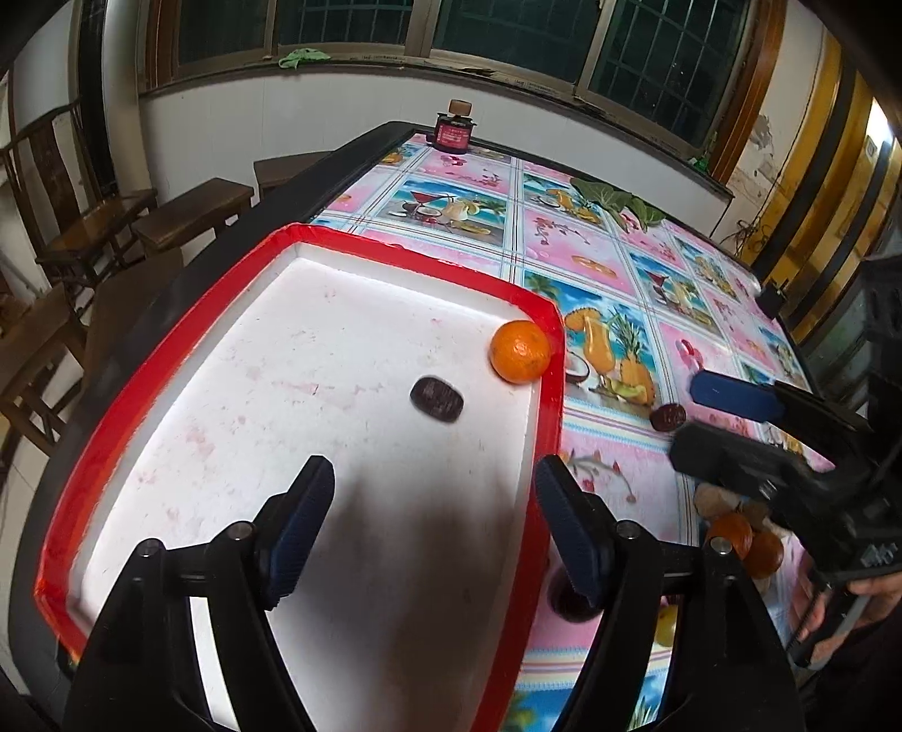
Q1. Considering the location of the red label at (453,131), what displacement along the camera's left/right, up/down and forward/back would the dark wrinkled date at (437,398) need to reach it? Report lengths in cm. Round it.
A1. 3 centimeters to the right, 38 centimeters up, 27 centimeters forward

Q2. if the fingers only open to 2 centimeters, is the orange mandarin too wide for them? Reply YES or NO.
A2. YES

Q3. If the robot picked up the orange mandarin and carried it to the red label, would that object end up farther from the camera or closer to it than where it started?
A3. farther

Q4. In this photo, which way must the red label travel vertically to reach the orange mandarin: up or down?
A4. down

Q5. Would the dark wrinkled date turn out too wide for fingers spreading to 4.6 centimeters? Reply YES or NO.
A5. NO

